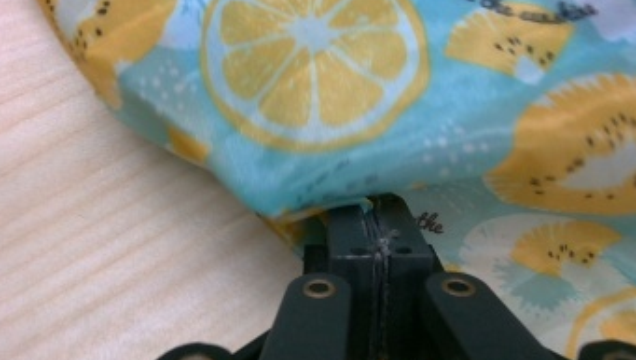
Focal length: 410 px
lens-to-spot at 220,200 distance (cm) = 12.8
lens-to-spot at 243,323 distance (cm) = 11.2
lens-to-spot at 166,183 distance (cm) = 12.9
